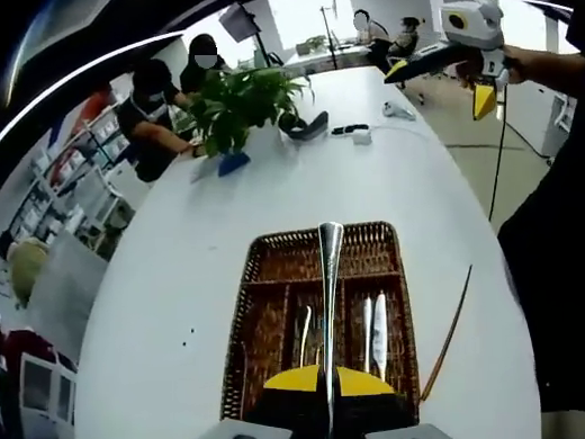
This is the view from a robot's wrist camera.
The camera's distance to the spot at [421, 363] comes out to 24.2cm.
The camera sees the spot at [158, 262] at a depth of 54.8cm.
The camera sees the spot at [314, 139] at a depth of 72.9cm.
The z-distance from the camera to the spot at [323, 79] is 132.6cm.
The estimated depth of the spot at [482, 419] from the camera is 14.8cm.
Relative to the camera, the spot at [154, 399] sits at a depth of 29.2cm.
